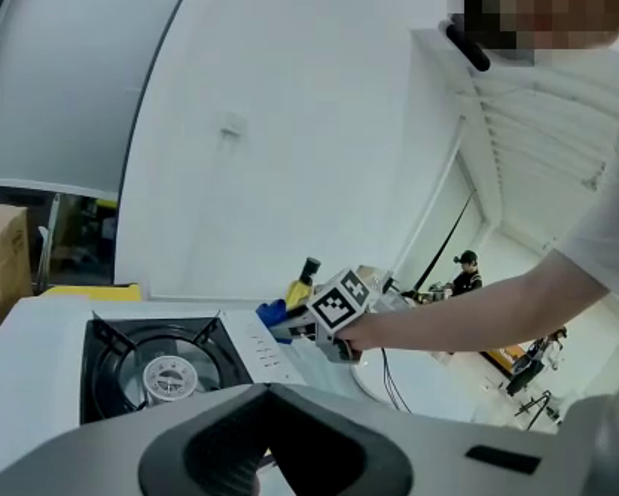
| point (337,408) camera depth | 0.08 meters |
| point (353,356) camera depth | 0.38 meters |
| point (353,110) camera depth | 1.18 meters |
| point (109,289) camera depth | 0.58 meters |
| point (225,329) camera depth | 0.33 meters |
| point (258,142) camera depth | 0.95 meters |
